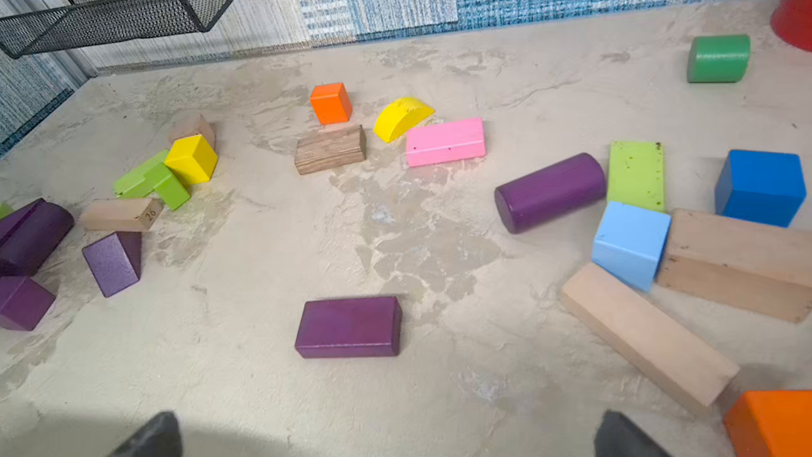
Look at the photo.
If the arm on the image's right takes whichever of the two is further right, which does it take, the purple bar or the purple cylinder at (549,192)?
Options: the purple cylinder | the purple bar
=> the purple cylinder
Pushing the purple cylinder at (549,192) rightward: does that bring it nearer the image centre?
Options: yes | no
=> no
